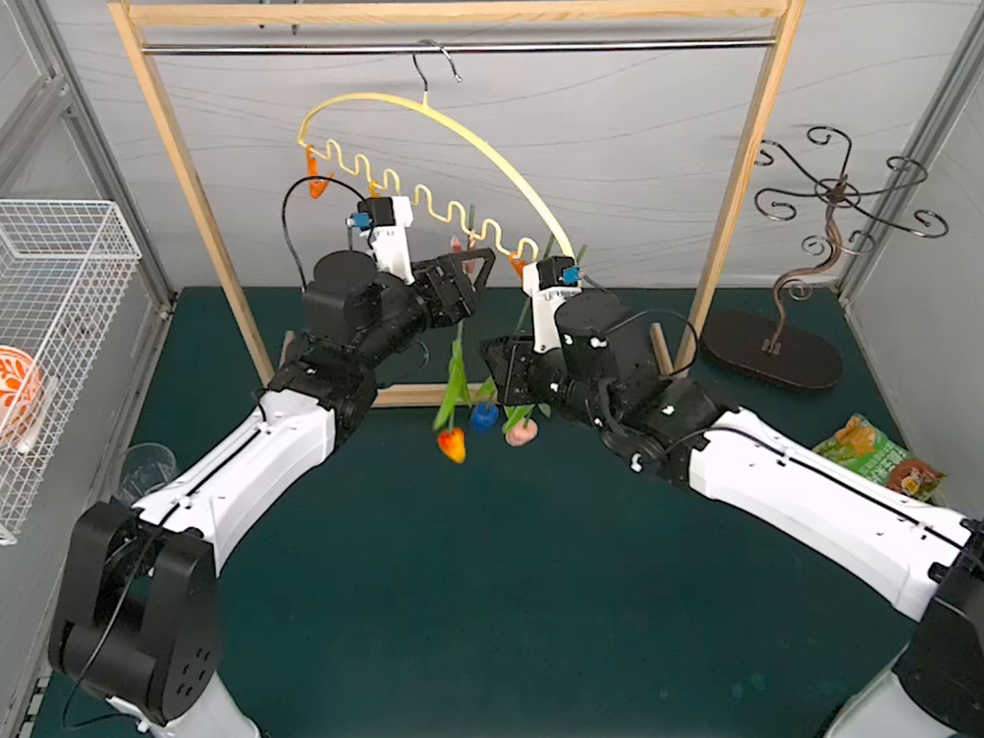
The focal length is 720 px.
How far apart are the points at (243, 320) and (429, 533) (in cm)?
36.6
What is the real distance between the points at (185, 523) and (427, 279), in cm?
33.6
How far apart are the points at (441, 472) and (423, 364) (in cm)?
29.0
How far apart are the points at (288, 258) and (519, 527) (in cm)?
50.8
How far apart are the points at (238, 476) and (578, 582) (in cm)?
52.2
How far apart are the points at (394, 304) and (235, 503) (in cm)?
27.3
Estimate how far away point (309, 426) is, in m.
0.595
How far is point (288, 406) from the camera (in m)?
0.609
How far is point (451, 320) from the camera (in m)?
0.731
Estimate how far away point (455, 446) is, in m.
0.917
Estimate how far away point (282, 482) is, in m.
0.573
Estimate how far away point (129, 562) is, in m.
0.501
